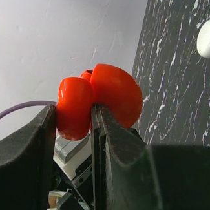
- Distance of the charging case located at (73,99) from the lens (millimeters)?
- 132 millimeters
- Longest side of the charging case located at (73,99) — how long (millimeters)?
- 34 millimeters
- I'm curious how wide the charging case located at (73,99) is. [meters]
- 0.018 meters
